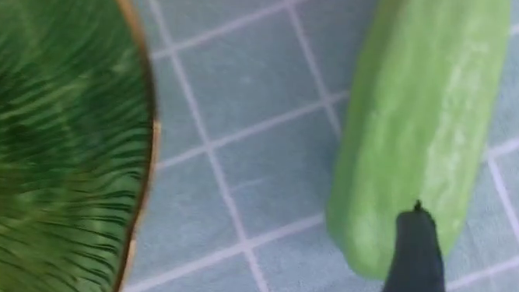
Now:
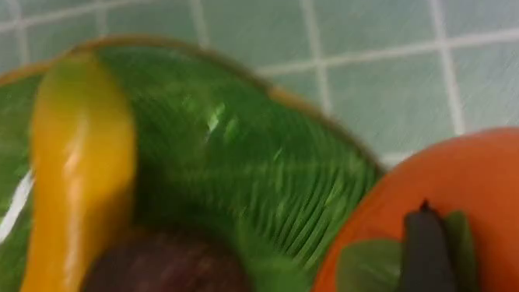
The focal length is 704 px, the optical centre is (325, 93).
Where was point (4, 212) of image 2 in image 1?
out of view
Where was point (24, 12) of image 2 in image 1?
out of view
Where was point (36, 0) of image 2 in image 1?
out of view
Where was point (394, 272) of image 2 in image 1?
on the gripper
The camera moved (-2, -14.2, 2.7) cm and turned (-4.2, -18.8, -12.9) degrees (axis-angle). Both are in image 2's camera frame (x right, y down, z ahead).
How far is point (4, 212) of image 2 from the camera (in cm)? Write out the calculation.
Match in image 1: out of view, so can't triangulate
Depth by eye ≈ 30.8 cm
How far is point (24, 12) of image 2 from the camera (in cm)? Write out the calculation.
Match in image 1: out of view, so can't triangulate
Depth by eye ≈ 32.0 cm
